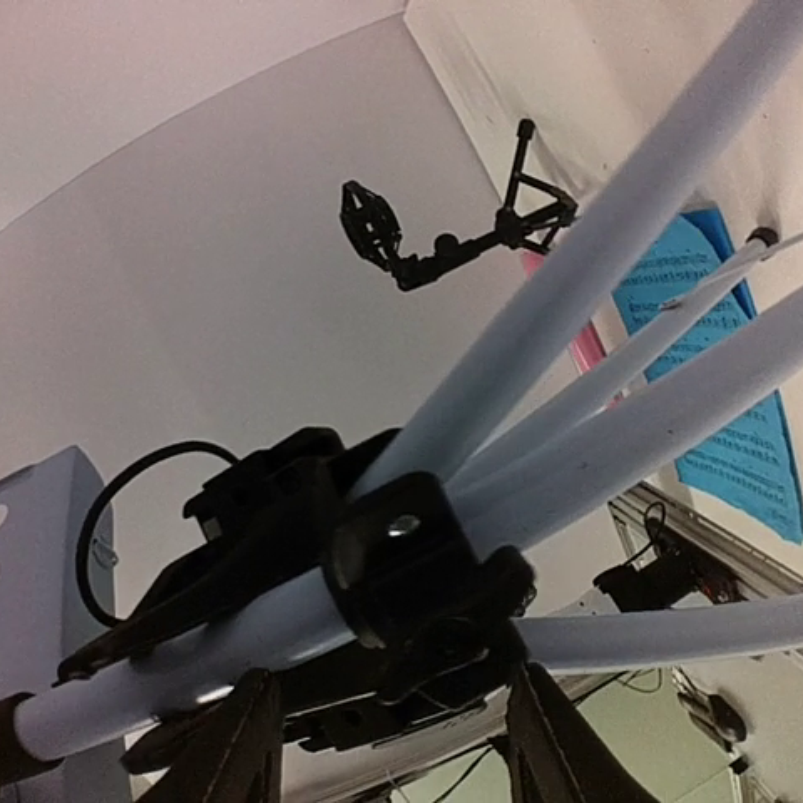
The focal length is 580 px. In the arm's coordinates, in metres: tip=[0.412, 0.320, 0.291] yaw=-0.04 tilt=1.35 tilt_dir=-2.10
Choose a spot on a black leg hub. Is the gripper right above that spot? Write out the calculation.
Black leg hub: at (410, 567)
Where the gripper would land: right of the picture
Error right in the picture ≈ -0.019 m
Error up in the picture ≈ -0.010 m
Picture right, in the arm's axes = (cos(yaw), sin(yaw)) = (cos(-0.04), sin(-0.04)) = (0.999, -0.040)
Picture up, in the arm's axes = (-sin(yaw), cos(yaw)) = (0.040, 0.999)
Move = error right × picture right + error up × picture up = -0.019 × (0.999, -0.040) + (-0.010) × (0.040, 0.999) = (-0.019, -0.009) m
Target = tip + move = (0.412, 0.320) + (-0.019, -0.009) = (0.393, 0.311) m
Length of the move = √((-0.019)² + (-0.009)²) = 0.021 m
Lined up (within 0.02 m)? 0.021 ≥ 0.02, so no
